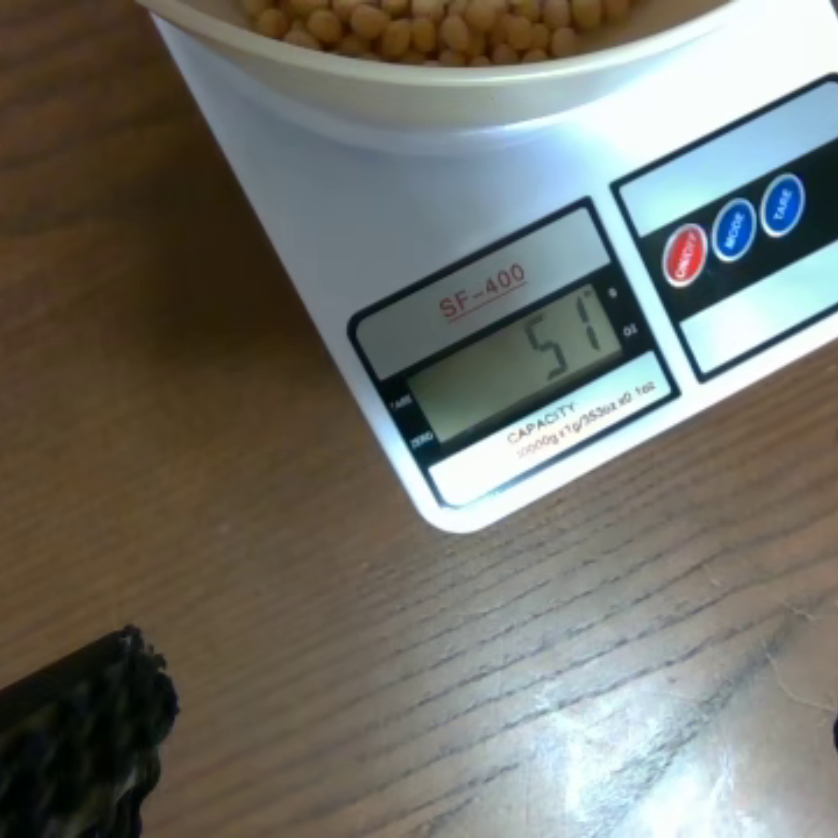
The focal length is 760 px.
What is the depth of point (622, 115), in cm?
18.5
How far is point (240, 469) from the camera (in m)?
0.198
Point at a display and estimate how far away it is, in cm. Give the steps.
Pixel: (538, 357)
Opposite edges: (424, 412), (609, 319)
Span in the image = sqrt((609 - 424)^2 + (412 - 319)^2) = 207 px
Actual span: about 5.1 cm
Depth = focal length * actual span / span in the image = 760 * 5.1 / 207 = 18.7 cm
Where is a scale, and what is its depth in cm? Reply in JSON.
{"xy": [564, 271], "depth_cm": 18.6}
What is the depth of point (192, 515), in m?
0.197
